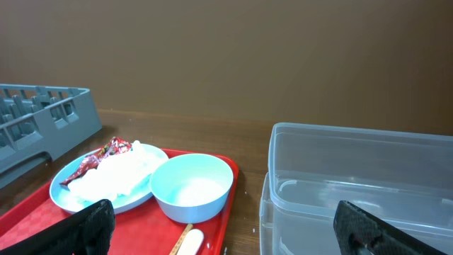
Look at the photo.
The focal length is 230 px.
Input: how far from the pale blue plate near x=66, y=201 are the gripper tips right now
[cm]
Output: 35.2 centimetres
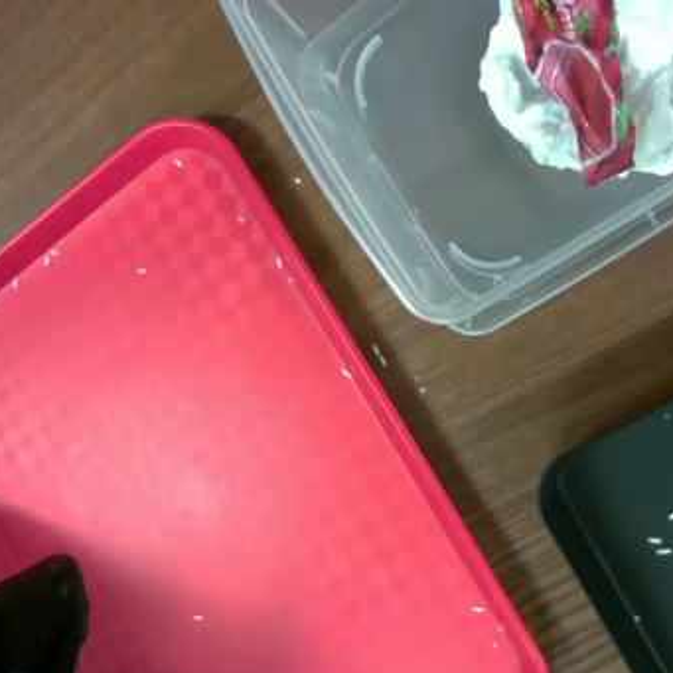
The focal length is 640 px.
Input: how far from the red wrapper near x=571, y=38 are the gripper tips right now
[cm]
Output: 28.4 centimetres
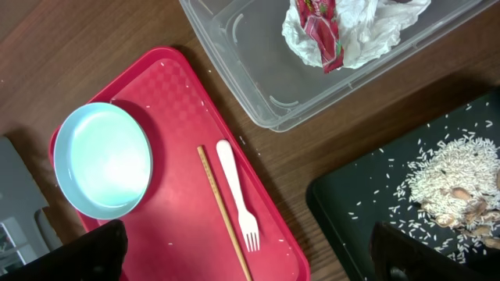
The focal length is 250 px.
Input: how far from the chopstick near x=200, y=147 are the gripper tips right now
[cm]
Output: 28.7 centimetres
